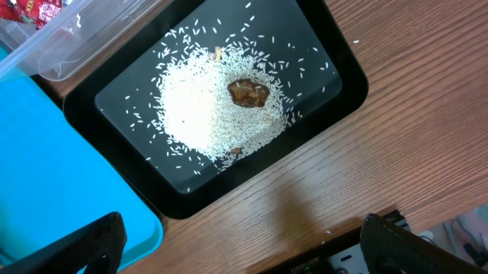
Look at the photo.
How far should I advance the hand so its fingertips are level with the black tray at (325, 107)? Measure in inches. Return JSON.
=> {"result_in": 8.1}
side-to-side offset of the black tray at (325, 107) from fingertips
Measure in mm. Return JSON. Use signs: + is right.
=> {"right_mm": 97}
